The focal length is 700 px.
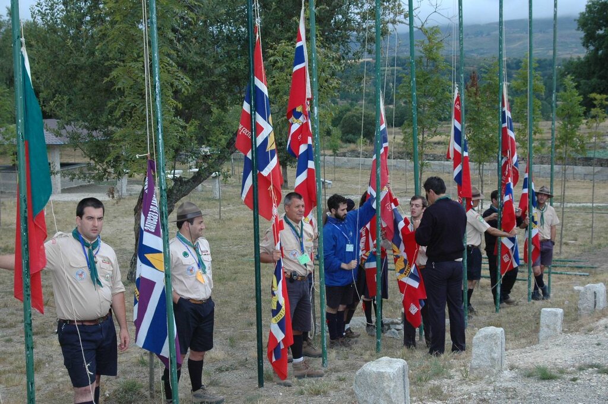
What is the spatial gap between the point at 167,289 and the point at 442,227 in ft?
12.4

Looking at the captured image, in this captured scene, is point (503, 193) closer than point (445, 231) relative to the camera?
No

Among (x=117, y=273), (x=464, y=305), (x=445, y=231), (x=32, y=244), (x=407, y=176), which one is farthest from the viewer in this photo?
(x=407, y=176)

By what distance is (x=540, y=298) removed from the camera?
11.9m

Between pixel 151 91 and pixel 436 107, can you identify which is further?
pixel 436 107

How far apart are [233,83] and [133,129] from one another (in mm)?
3070

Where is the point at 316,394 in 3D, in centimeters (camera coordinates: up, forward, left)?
(-187, 674, -12)

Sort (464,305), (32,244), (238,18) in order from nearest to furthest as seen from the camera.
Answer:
(32,244), (464,305), (238,18)

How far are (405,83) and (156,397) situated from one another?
36.8 feet

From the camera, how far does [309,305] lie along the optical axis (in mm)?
7762

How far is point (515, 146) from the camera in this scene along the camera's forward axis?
11.4 meters

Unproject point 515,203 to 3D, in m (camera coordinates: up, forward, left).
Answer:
(-0.07, 28.62, -8.71)

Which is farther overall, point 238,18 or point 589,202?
point 589,202

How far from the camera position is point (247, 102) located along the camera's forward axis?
6.92 m

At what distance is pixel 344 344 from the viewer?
29.6 ft

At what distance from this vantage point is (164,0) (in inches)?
383

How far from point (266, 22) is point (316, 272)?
554 centimetres

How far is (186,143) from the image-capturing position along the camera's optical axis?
12320 millimetres

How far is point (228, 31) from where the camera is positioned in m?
12.6

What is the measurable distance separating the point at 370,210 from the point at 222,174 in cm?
543

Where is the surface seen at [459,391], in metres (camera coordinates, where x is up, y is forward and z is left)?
(-1.79, 6.58, -1.47)

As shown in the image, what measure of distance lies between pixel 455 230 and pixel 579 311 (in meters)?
3.35

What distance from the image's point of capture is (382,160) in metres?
8.65
